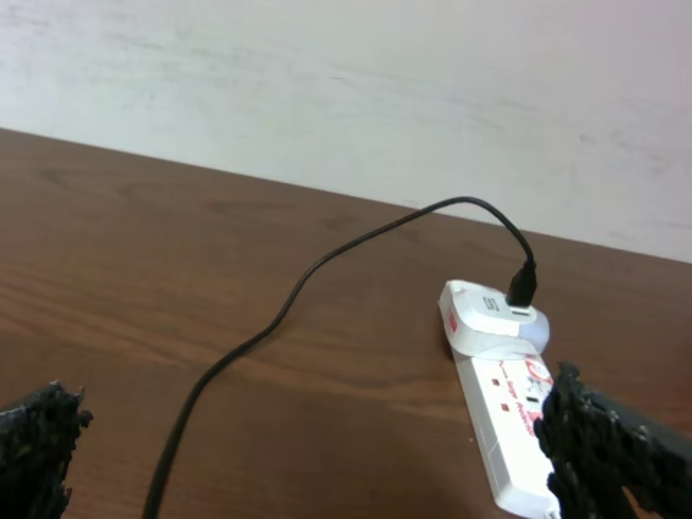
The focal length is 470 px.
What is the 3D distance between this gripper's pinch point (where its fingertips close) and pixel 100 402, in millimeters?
231

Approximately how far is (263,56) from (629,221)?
511 mm

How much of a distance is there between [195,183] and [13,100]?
0.890 feet

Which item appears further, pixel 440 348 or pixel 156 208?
pixel 156 208

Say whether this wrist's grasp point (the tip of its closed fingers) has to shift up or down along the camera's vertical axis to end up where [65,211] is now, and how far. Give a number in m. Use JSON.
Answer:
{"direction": "up", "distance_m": 0.083}

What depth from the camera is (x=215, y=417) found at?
28.1 centimetres

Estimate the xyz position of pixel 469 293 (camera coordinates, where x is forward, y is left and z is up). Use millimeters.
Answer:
(364, -92, -25)

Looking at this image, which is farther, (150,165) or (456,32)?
(150,165)

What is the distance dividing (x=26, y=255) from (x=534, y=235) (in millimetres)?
550

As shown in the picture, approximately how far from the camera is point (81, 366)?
0.953 ft

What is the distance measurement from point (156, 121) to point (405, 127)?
315 millimetres

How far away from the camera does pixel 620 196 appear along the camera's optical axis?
24.70 inches

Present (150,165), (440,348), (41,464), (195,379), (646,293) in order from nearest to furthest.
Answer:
1. (41,464)
2. (195,379)
3. (440,348)
4. (646,293)
5. (150,165)

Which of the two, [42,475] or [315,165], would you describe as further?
[315,165]

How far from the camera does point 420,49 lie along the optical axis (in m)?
0.539

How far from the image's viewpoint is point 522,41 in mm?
535

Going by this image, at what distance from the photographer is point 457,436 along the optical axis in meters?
0.308

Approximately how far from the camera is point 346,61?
543 millimetres

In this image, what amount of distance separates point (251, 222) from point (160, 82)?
22.4 centimetres

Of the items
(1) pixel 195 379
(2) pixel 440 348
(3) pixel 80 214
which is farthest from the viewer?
(3) pixel 80 214

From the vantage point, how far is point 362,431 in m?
0.295

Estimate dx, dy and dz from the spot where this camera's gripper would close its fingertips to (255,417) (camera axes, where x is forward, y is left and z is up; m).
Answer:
(0.193, 0.047, -0.064)

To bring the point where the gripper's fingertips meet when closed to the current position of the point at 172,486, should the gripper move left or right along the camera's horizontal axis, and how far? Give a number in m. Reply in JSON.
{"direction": "left", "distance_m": 0.082}

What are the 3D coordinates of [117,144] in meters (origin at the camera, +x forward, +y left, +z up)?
(0.588, 0.302, 0.152)

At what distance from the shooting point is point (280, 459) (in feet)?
0.873

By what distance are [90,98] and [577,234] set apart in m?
0.659

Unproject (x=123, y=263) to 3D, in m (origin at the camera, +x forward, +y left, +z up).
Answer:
(0.392, 0.195, -0.003)
